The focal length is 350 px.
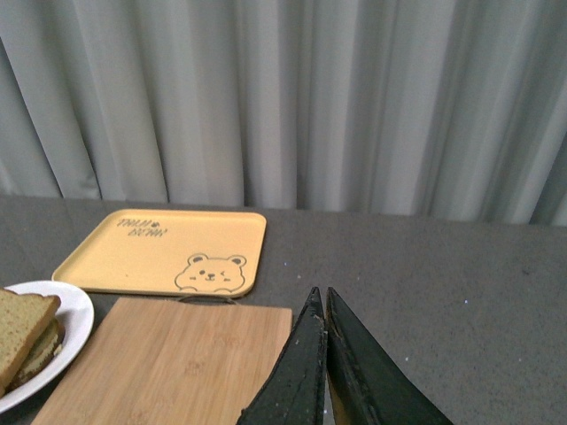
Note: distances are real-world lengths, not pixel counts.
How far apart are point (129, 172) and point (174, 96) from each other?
18.6 centimetres

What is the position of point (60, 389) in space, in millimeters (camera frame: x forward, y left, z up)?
(369, 236, -182)

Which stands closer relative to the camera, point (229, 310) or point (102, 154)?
point (229, 310)

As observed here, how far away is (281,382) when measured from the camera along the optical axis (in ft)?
0.214

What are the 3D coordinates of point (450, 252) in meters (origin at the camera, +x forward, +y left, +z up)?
(0.599, -0.284, -0.061)

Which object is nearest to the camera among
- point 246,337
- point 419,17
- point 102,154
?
point 246,337

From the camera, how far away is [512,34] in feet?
1.773

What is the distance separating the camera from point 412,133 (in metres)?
0.640

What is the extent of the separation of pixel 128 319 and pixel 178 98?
39.4 cm

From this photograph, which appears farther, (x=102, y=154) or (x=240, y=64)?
(x=102, y=154)

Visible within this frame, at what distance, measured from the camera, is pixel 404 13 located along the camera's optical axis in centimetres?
56.4

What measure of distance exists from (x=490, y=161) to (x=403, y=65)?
0.789 feet

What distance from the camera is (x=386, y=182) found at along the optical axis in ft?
2.348

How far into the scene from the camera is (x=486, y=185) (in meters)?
0.678

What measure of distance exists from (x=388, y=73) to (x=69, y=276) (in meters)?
0.633

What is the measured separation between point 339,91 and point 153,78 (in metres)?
0.338

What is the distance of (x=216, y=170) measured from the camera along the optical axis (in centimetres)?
70.0

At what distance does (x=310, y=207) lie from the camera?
76.8 cm

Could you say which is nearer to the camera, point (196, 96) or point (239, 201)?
point (196, 96)

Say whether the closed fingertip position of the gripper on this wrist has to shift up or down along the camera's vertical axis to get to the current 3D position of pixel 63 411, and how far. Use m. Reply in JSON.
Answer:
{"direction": "down", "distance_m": 0.173}

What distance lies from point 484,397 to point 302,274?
277mm

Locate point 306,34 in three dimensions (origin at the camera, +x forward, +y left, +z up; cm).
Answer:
(60.0, -3.9, 31.3)

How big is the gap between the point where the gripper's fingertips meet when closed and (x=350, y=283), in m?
0.446

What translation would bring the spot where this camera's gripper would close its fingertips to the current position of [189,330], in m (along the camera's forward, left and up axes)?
(0.335, 0.125, -0.118)

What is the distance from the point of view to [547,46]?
1.842 feet

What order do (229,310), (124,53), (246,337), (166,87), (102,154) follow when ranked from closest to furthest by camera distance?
(246,337) → (229,310) → (124,53) → (166,87) → (102,154)

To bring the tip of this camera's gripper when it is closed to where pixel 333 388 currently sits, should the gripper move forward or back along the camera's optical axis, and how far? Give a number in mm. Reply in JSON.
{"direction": "back", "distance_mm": 17}
